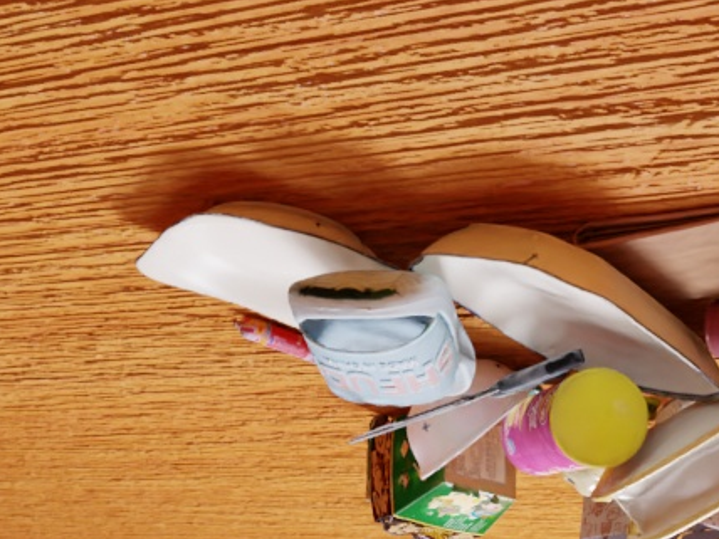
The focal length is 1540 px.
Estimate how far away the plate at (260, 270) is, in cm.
104.4
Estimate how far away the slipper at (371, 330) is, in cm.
104.4
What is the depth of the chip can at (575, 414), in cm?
118.1
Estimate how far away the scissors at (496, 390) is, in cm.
106.9
